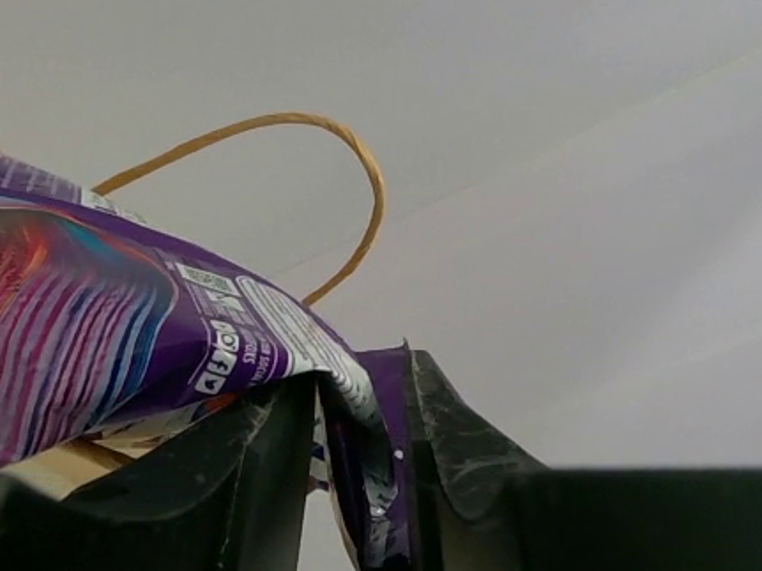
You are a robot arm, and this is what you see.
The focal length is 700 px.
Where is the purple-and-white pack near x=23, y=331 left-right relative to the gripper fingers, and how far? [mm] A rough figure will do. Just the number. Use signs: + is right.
-50
